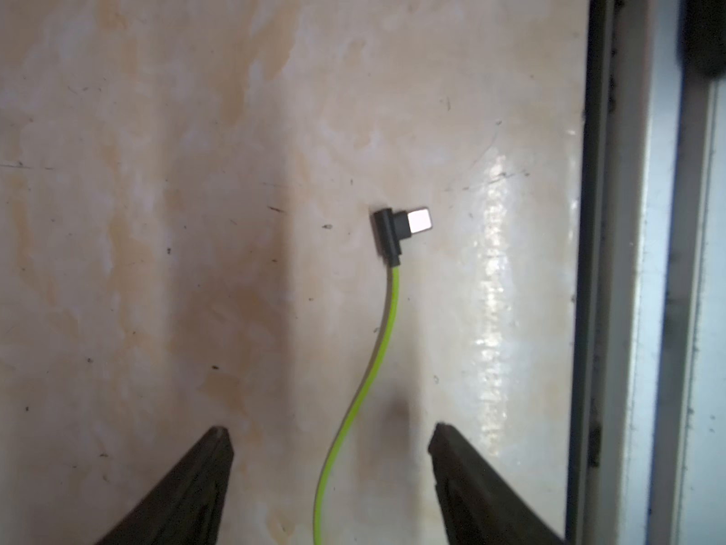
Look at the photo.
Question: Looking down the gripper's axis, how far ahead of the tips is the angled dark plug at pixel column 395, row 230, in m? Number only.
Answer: 0.044

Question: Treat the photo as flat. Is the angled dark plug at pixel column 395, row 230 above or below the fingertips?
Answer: above

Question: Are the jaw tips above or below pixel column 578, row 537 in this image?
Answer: above

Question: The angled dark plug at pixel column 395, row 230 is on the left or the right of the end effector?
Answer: right

